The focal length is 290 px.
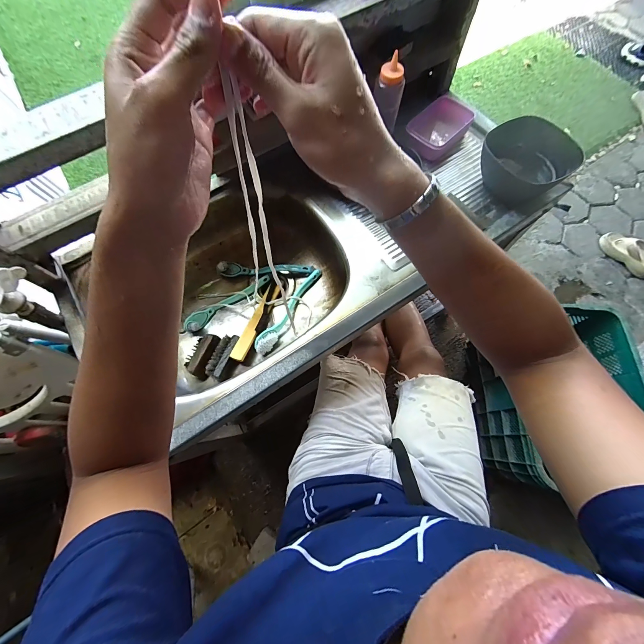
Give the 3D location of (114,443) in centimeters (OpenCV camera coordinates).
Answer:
(-18.0, 10.5, 24.8)

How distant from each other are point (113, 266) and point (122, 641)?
223mm

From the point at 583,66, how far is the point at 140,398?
2.778m

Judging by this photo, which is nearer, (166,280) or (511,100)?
(166,280)

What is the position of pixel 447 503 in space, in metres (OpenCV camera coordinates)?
(0.200, 0.289, 0.457)

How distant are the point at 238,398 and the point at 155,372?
0.244 metres

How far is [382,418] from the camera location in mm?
599

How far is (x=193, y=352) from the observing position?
641 mm

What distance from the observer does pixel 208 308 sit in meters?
0.676

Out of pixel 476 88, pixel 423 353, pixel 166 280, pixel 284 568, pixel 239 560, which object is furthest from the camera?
pixel 476 88

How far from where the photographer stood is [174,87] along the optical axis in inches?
6.16

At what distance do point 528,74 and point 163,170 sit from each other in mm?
2448

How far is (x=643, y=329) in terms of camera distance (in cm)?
128.2

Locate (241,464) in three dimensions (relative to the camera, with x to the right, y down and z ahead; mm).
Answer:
(-294, 519, 1045)

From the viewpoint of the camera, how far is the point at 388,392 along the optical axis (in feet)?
2.373

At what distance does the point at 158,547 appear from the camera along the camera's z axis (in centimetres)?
21.3

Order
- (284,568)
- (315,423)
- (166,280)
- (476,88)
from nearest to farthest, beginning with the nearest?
(166,280) → (284,568) → (315,423) → (476,88)

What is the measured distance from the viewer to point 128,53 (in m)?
0.165

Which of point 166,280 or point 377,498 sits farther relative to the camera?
point 377,498

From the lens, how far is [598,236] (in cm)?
138.2

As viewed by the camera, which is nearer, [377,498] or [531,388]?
[531,388]

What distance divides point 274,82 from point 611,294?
1743mm

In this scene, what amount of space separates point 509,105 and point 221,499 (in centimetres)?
248.1
